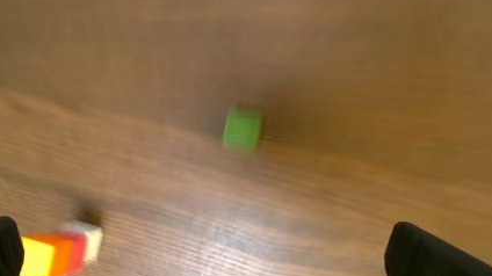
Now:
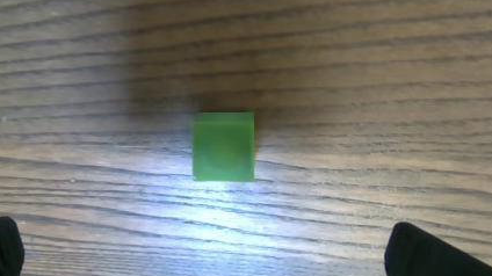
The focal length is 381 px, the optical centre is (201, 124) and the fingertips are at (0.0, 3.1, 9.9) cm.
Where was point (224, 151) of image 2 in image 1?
[242, 128]
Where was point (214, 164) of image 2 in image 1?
[235, 136]
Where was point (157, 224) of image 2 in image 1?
[193, 175]
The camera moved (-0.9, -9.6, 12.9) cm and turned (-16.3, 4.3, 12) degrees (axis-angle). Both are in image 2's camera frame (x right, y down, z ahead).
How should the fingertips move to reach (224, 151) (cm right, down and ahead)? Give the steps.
In image 1: (242, 128)
Lens distortion: small
With the camera's turn undone = (242, 128) rotated by (16.3, -4.3, -12) degrees = (203, 12)
Disparity in y = 12 - 151 = -139 px
Pixels from centre = 12 - 124 = -112 px
Depth = (focal length * move down - pixels from centre * move ahead) / disparity = (381 * (-9.6) - (-112) * 12.9) / (-139) = (-3657.6 - (-1444.8)) / (-139) = -2212.8 / (-139) = 15.9 cm
Right of the camera = (x - centre x) * depth / focal length = (224 - 201) * 15.9 / 381 = 1.0 cm
Down from the camera = (y - centre y) * depth / focal length = (151 - 124) * 15.9 / 381 = 1.1 cm
From the fingertips = (right, down, depth) - fingertips = (1.0, 1.1, 15.9) - (0.0, 3.1, 9.9) = (1.0, -2.0, 6.0) cm
If I closed now, would that point be between the fingertips? no
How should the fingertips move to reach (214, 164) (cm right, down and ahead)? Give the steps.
In image 1: (235, 136)
Lens distortion: small
With the camera's turn undone = (235, 136) rotated by (16.3, -4.3, -12) degrees = (197, 22)
Disparity in y = 22 - 164 = -142 px
Pixels from centre = 22 - 124 = -102 px
Depth = (focal length * move down - pixels from centre * move ahead) / disparity = (381 * (-9.6) - (-102) * 12.9) / (-142) = (-3657.6 - (-1315.8)) / (-142) = -2341.8 / (-142) = 16.5 cm
Right of the camera = (x - centre x) * depth / focal length = (214 - 201) * 16.5 / 381 = 0.6 cm
Down from the camera = (y - centre y) * depth / focal length = (164 - 124) * 16.5 / 381 = 1.7 cm
From the fingertips = (right, down, depth) - fingertips = (0.6, 1.7, 16.5) - (0.0, 3.1, 9.9) = (0.6, -1.4, 6.6) cm
If I closed now, would that point be between the fingertips? no
